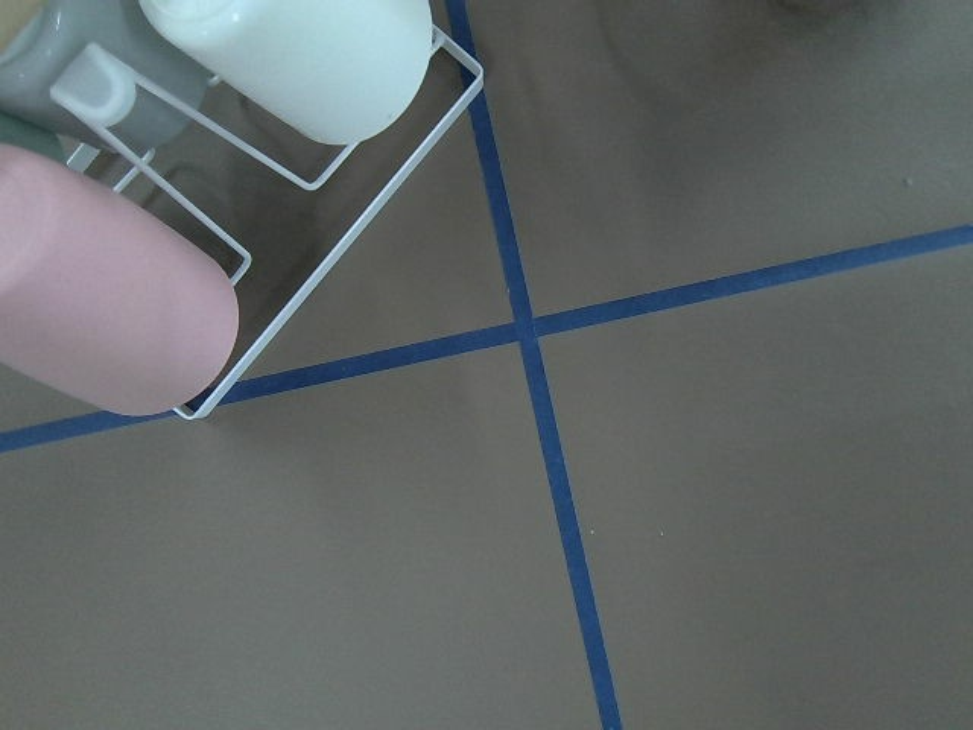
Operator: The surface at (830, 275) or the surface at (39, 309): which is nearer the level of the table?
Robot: the surface at (830, 275)
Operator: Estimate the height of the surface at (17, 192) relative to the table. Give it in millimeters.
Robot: 155 mm
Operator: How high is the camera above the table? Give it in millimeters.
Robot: 357 mm
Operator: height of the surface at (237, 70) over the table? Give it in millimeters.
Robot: 134 mm
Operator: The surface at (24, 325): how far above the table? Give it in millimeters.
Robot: 145 mm
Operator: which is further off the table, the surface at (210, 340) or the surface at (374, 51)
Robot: the surface at (374, 51)
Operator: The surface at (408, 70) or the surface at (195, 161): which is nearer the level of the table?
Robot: the surface at (195, 161)
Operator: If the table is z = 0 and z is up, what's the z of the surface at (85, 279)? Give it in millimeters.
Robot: 137 mm
